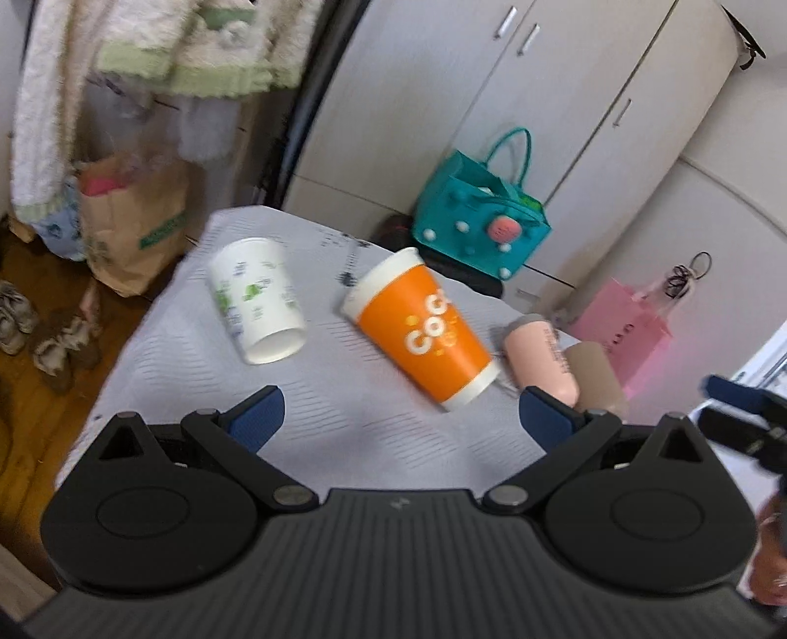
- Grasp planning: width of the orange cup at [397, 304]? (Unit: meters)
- That'd be about 0.071 meters.
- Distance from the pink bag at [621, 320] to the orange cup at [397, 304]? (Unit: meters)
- 0.907 meters or so.
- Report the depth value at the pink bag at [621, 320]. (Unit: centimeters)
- The depth is 93.2 centimeters.
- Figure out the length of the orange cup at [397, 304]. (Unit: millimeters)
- around 138 millimeters
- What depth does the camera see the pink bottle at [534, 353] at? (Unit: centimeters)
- Depth: 38.4 centimeters.
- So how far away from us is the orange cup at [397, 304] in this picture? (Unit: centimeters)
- Approximately 30.4 centimeters.
